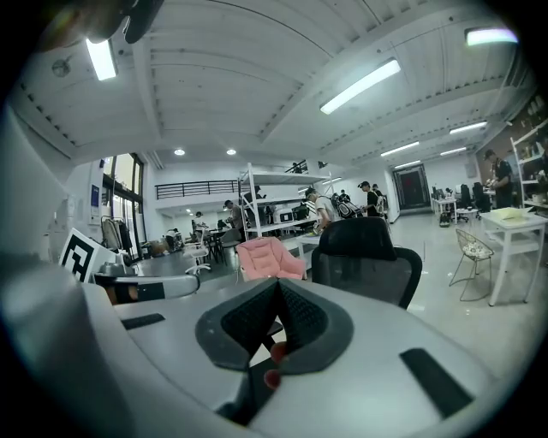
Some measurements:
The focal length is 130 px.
estimated depth of the spot at pixel [313, 180] - 9.3 ft
nearer of the spot at pixel [287, 129] and the spot at pixel [169, 145] - the spot at pixel [169, 145]
Euclidean distance the spot at pixel [287, 129] to the spot at pixel [326, 135] - 3.4 ft
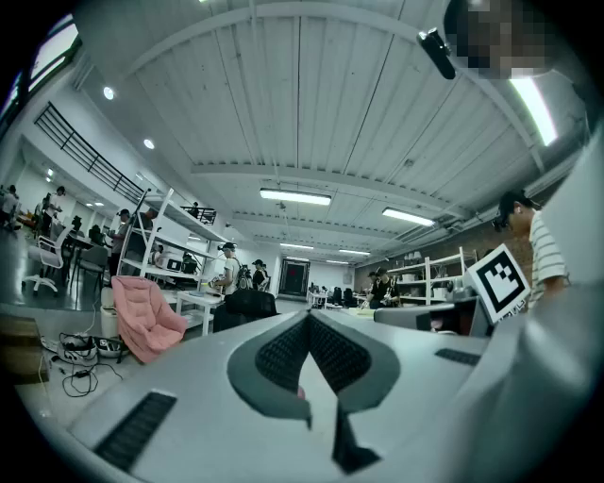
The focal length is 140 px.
estimated depth of the spot at pixel [177, 198] - 17.3 ft
nearer of the spot at pixel [207, 210] and the spot at pixel [323, 201] - the spot at pixel [323, 201]
Euclidean distance the spot at pixel [282, 234] to the spot at pixel [269, 134] - 10.8 ft
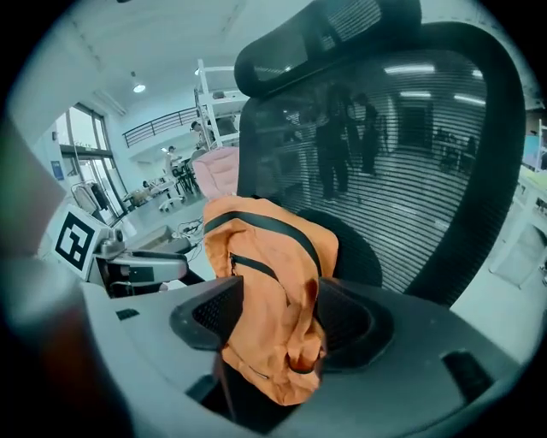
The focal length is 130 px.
estimated depth of the spot at pixel [360, 108] - 0.4 ft
nearer of the spot at pixel [306, 189] and the spot at pixel [367, 199] - the spot at pixel [367, 199]
Euclidean distance the spot at pixel [367, 199] to the spot at pixel [378, 126] - 0.3 ft
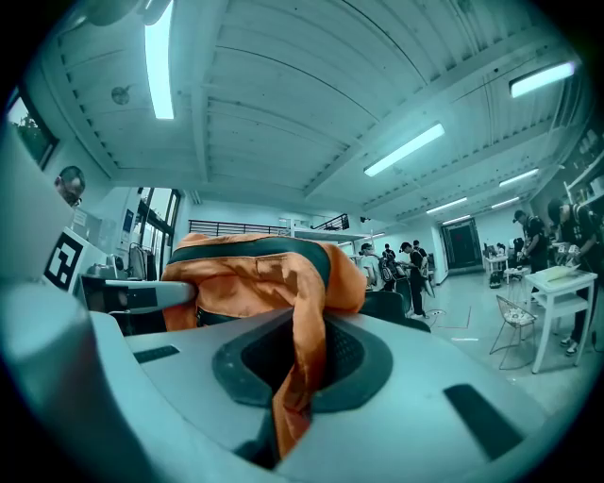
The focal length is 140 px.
estimated depth of the spot at pixel [358, 234] - 9.0 ft
nearer of the spot at pixel [253, 141] and the spot at pixel [194, 202] - the spot at pixel [253, 141]
Euclidean distance the spot at pixel [265, 160] to the spot at pixel [310, 158] - 2.3 ft
